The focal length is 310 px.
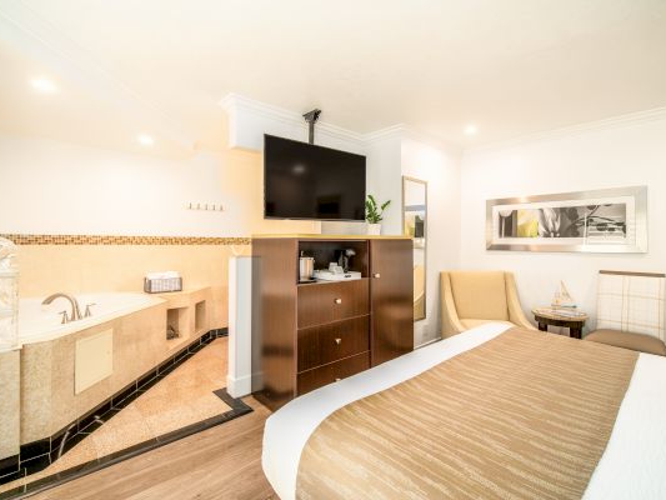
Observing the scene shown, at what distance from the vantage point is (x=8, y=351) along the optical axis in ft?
5.91

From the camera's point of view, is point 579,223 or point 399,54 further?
point 579,223

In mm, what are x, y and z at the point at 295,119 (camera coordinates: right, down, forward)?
(-368, -1284, 3029)

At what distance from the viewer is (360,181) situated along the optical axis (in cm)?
315

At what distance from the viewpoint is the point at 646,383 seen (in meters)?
1.41

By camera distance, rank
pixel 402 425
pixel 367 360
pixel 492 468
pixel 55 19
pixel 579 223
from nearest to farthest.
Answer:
pixel 492 468 → pixel 402 425 → pixel 55 19 → pixel 367 360 → pixel 579 223

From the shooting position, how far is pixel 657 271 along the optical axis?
9.57 ft

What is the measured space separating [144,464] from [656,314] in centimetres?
426

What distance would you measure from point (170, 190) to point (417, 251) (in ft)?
10.7

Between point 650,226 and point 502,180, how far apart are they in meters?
1.47

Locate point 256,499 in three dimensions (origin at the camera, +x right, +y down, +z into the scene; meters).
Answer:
(-0.39, 1.29, 1.60)

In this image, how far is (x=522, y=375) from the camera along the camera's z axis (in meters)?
1.48

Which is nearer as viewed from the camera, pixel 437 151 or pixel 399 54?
pixel 399 54

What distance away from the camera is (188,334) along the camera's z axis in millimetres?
3720

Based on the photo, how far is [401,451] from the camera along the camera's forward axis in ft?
3.04

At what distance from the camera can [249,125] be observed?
9.09 feet

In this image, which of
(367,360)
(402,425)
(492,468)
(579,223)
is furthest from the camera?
(579,223)

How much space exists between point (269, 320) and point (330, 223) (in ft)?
4.71

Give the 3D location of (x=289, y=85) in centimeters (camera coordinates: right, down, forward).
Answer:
(-35, -133, 249)

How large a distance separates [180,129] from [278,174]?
1566 millimetres

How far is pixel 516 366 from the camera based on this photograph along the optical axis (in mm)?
1580

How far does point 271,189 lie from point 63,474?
87.9 inches

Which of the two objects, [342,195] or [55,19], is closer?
[55,19]
